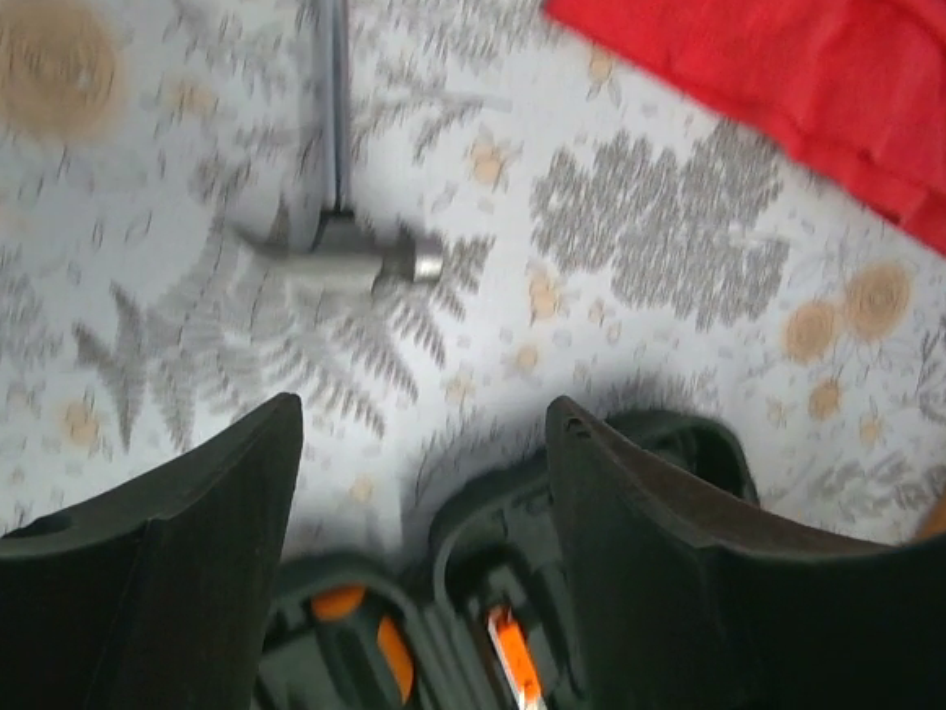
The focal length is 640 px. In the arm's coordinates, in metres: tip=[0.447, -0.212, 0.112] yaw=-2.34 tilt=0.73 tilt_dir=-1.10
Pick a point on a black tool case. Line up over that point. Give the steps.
Black tool case: pixel (495, 559)
Where the gripper would land: (354, 327)
Offset right in the picture ≈ 0.054 m
Offset up in the picture ≈ -0.099 m
Picture right, in the arm's axes = (cos(yaw), sin(yaw)) = (cos(-2.34), sin(-2.34)) = (-0.696, -0.718)
Picture up, in the arm's axes = (-sin(yaw), cos(yaw)) = (0.718, -0.696)
Move = offset right × picture right + offset up × picture up = 0.054 × (-0.696, -0.718) + (-0.099) × (0.718, -0.696) = (-0.109, 0.030) m
Target = tip + move = (0.447, -0.212) + (-0.109, 0.030) = (0.338, -0.182) m
Length of the move = √((-0.109)² + 0.030²) = 0.113 m
Lined up before the move (within 0.02 m)? 0.113 ≥ 0.02, so no
